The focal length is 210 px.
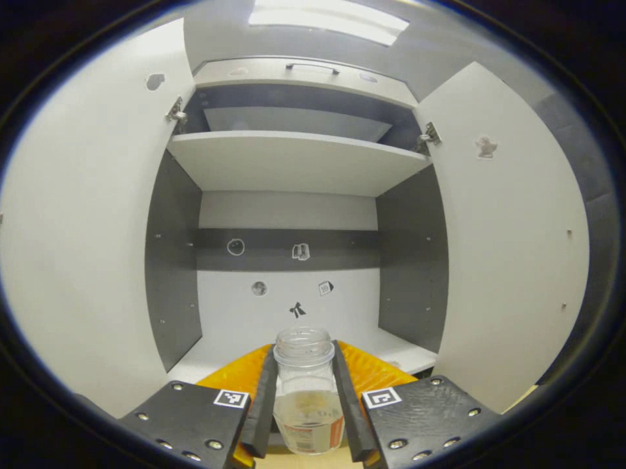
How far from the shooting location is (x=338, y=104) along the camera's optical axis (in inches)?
15.12

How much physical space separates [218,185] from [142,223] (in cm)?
30.2

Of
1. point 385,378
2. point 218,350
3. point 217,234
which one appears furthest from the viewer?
point 217,234

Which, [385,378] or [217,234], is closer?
[385,378]

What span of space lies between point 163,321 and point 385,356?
44.6 cm

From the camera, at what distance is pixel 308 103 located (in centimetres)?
38.3

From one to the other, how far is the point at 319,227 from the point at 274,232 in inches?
4.86

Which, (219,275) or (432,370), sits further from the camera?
(219,275)

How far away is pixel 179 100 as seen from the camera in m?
0.215

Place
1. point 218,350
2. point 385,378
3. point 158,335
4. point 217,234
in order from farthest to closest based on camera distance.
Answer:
point 217,234, point 218,350, point 158,335, point 385,378

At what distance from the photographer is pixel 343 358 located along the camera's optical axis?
0.108 meters

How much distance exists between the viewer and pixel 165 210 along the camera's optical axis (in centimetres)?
29.6

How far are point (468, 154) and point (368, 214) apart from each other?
0.377 m

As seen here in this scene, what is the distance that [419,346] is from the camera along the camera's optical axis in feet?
1.211

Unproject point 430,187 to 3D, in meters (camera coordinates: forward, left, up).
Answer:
(0.379, -0.246, 0.111)

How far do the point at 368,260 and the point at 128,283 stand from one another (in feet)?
1.843

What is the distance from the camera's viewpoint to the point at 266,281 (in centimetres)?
51.5

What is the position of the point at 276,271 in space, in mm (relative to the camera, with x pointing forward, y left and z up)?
(524, 93, -110)

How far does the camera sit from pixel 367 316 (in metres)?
0.556

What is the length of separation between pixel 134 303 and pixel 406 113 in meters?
0.655

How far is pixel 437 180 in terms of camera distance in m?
0.353

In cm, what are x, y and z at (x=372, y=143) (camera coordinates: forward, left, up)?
(33.5, -10.8, 18.7)

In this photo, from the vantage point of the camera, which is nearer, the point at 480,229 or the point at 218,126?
the point at 480,229
